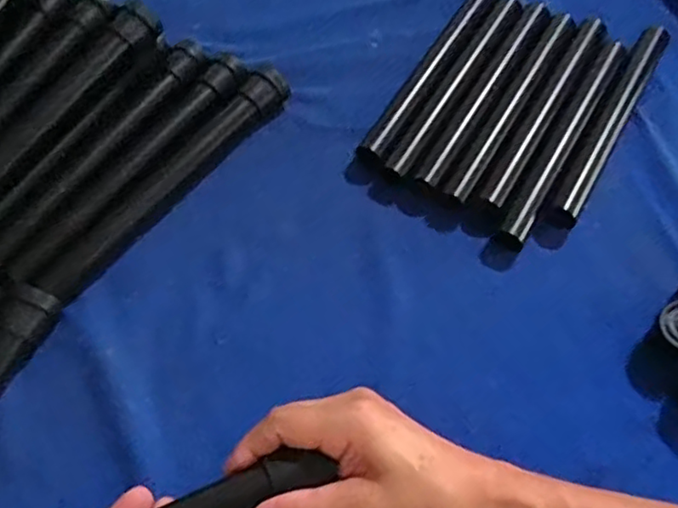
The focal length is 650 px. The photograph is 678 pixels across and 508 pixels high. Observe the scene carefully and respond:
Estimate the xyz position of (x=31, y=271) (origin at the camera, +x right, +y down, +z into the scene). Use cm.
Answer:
(-21.2, 1.2, 45.0)

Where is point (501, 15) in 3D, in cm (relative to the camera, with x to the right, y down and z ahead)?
(13.7, -20.1, 55.2)

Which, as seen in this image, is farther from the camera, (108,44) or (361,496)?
(108,44)

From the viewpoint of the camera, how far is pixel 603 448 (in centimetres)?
43.5

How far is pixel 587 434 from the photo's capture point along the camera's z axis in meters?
0.439

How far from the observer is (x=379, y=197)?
0.508 meters

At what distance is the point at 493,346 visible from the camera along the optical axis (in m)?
0.460

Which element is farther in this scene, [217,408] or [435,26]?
[435,26]

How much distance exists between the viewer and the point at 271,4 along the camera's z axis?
60.0cm

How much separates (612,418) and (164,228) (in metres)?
0.343

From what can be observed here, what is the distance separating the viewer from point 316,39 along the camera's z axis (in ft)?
1.916

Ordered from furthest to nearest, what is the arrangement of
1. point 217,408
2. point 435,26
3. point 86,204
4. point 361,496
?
point 435,26 > point 86,204 > point 217,408 > point 361,496

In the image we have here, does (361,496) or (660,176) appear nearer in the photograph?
(361,496)

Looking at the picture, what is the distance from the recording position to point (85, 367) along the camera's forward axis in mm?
444

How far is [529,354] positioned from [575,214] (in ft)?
0.364

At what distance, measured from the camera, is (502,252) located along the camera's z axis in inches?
18.84

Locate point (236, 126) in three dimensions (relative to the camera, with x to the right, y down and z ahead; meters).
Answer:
(-0.082, -0.102, 0.521)

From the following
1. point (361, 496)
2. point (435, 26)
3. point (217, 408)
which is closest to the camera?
point (361, 496)

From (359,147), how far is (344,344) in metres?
0.157

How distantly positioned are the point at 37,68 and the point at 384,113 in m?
0.277

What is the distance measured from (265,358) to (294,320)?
34 mm

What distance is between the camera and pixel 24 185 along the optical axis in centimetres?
48.9

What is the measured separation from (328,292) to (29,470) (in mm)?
226
